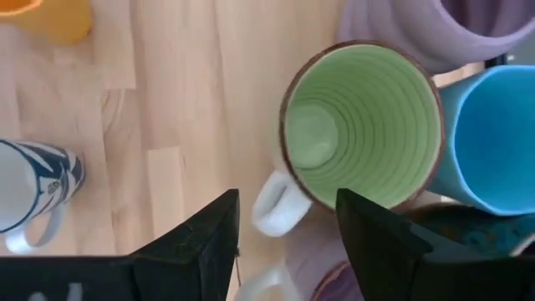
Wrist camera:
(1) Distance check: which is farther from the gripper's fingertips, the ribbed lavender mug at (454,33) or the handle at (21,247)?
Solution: handle
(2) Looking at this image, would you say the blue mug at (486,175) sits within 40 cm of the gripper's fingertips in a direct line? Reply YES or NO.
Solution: YES
